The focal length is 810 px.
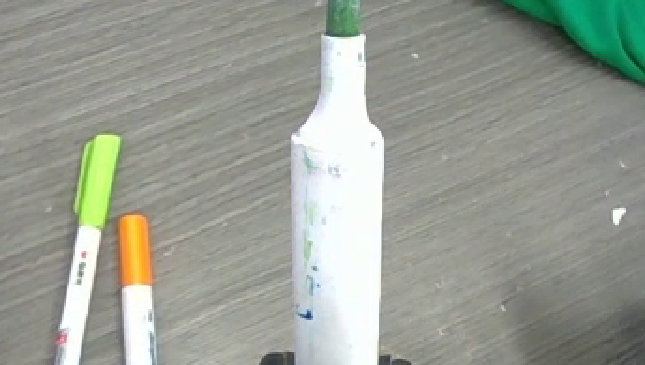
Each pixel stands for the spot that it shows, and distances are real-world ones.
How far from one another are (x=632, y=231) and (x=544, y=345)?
0.079 metres

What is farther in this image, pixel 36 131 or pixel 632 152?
pixel 632 152

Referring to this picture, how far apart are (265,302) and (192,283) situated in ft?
0.108

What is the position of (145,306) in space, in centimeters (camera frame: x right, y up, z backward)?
(-7.4, -5.2, -33.7)

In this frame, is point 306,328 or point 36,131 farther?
point 36,131

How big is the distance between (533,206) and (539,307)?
50 millimetres

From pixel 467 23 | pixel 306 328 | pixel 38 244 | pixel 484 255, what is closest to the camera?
pixel 306 328

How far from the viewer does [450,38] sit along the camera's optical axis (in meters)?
0.415

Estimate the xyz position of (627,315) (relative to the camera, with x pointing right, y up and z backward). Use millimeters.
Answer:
(153, -67, -396)

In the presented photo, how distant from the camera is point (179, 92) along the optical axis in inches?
14.76

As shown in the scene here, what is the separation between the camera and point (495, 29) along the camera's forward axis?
1.386 ft

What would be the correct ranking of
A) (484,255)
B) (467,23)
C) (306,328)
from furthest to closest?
(467,23) → (484,255) → (306,328)

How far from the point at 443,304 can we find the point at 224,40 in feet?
0.524

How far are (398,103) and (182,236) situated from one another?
0.123m

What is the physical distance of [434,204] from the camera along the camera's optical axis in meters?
0.389

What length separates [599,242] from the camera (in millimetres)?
404

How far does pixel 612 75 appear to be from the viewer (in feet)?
1.415

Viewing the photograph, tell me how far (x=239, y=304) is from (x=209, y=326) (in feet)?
0.054

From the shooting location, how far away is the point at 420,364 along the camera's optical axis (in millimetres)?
366

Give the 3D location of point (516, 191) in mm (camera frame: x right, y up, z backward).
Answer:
(96, -5, -401)

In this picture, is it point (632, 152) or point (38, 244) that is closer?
point (38, 244)

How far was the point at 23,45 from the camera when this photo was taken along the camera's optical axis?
365mm

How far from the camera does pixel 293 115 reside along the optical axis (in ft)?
1.262
